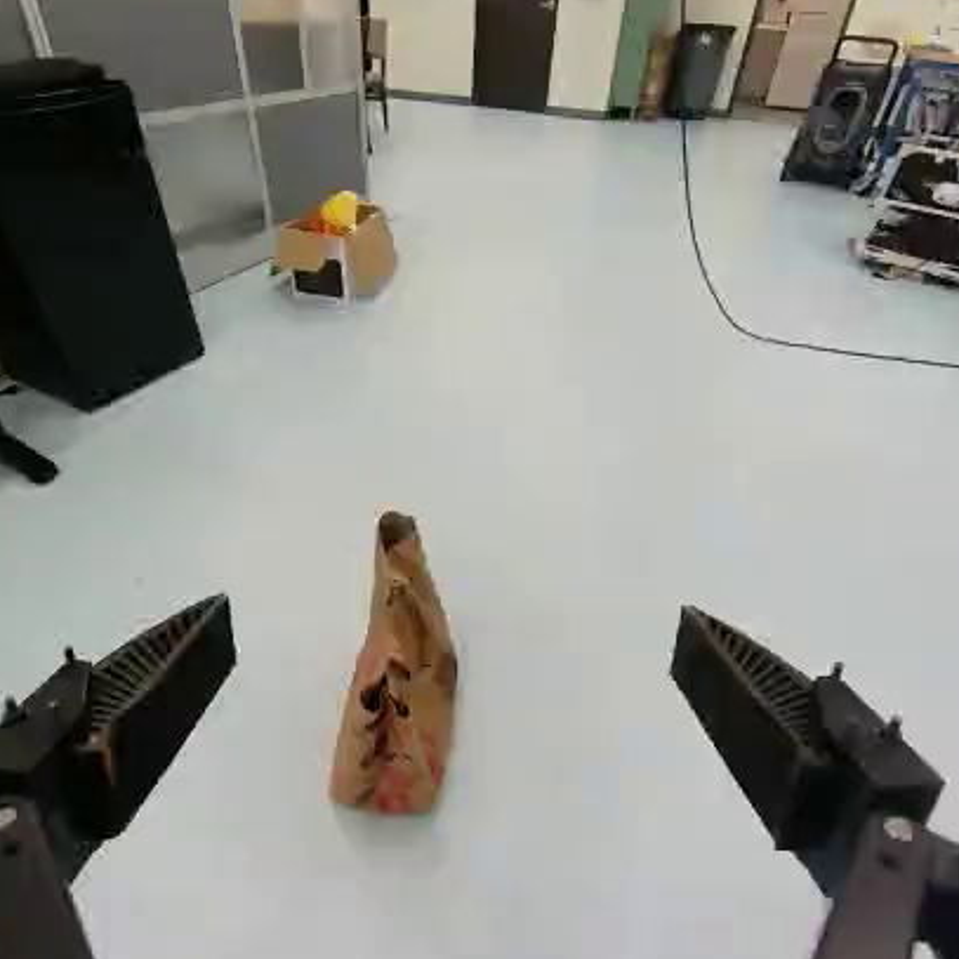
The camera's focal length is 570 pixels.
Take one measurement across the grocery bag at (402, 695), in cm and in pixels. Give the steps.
Real size ≈ 39.3 cm
Edges: (381, 812), (428, 561)
Size in the image = sqrt((428 - 381)^2 + (812 - 561)^2) = 255 px
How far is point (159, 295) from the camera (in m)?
1.733
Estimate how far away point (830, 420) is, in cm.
177.6
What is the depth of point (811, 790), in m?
0.115
